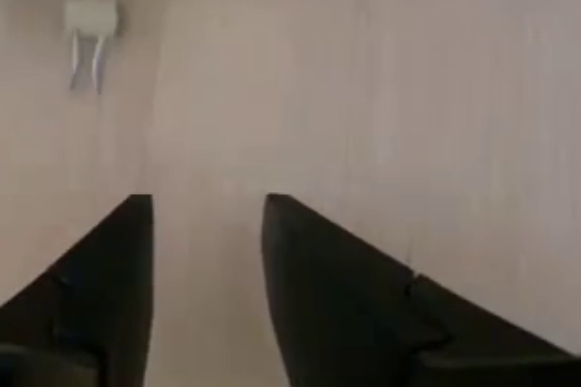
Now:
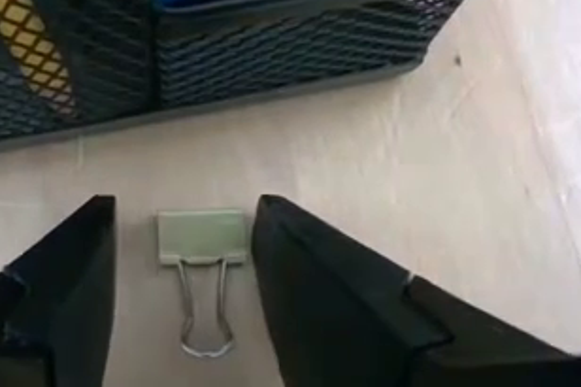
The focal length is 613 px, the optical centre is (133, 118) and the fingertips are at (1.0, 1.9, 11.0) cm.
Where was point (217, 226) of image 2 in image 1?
[101, 12]
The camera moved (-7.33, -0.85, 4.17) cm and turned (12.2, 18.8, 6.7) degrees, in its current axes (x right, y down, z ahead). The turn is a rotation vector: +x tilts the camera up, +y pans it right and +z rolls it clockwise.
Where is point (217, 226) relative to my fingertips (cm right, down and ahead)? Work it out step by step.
In image 1: (101, 12)
Lens distortion: small
Without the rotation = (101, 12) rotated by (-12.2, -18.8, -6.7) degrees = (-116, 159)
Disparity in x = -116 − 217 = -333 px
Pixels from centre = -116 − 133 = -249 px
Depth = (focal length × move right − pixels from centre × move ahead) / disparity = (613 × (-7.33) − (-249) × 4.17) / (-333) = (-4493.29 − (-1038.33)) / (-333) = -3454.96 / (-333) = 10.4 cm
Right of the camera = (x − centre x) × depth / focal length = (217 − 133) × 10.4 / 613 = 1.4 cm
Down from the camera = (y − centre y) × depth / focal length = (226 − 118) × 10.4 / 613 = 1.8 cm
Offset = (right, down, depth) − fingertips = (1.4, 1.8, 10.4) − (1.0, 1.9, 11.0) = (0.4, -0.1, -0.6) cm
Between the fingers? yes
